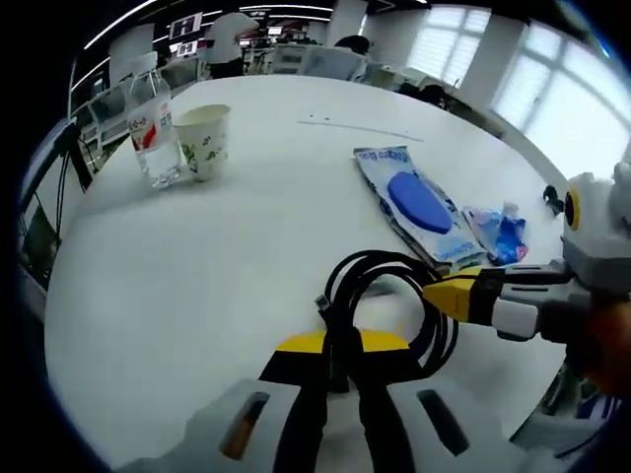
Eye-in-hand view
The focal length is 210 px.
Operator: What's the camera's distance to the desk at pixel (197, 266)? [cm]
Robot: About 15.4 cm.
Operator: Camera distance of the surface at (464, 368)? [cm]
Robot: About 14.5 cm.
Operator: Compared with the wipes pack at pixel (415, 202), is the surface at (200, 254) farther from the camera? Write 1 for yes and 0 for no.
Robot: 0
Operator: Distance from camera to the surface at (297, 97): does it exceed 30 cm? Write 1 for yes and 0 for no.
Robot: 1
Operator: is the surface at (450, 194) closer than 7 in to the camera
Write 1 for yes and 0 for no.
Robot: 0
